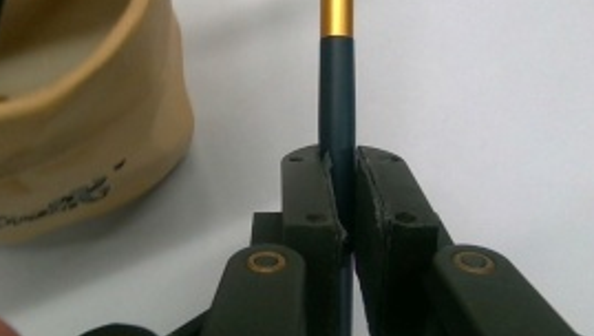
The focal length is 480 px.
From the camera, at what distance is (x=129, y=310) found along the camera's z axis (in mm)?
130

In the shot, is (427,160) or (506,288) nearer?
(506,288)

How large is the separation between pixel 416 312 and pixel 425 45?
0.103m

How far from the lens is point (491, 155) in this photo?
5.96 inches

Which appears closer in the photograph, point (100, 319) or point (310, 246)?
point (310, 246)

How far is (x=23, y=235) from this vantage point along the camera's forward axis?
115mm

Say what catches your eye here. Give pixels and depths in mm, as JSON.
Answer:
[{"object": "brush", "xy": [336, 91], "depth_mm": 99}]

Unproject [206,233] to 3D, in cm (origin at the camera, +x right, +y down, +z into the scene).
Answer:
(-2.6, 1.9, 13.7)

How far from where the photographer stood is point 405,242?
77 mm

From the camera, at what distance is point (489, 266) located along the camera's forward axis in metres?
0.072

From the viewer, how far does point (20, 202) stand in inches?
3.56

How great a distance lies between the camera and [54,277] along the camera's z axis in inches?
5.10

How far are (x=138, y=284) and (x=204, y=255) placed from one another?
2.0 centimetres

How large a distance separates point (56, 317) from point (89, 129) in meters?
0.075

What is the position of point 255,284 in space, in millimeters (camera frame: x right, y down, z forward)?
(-6, 16, 67)

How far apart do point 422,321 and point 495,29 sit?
0.118m

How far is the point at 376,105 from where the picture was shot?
5.93 inches

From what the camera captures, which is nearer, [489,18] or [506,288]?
[506,288]
